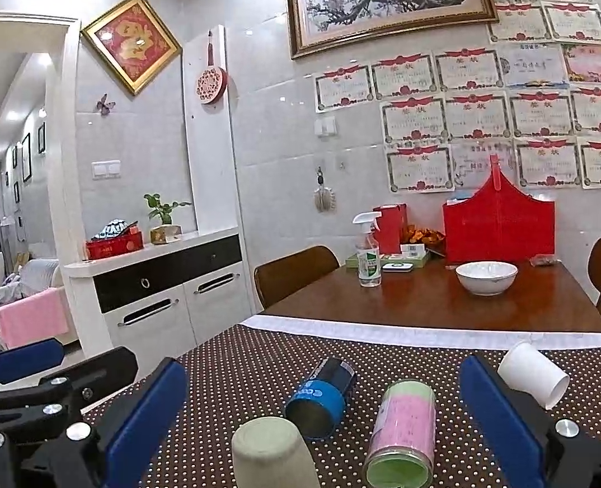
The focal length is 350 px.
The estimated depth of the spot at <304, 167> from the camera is 64.5 inches.
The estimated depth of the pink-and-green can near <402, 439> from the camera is 10.8 inches.
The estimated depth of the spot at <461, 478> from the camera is 10.5 inches.
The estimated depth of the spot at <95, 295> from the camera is 45.9 inches.
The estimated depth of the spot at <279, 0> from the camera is 60.4 inches.
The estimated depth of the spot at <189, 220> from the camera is 78.9 inches.
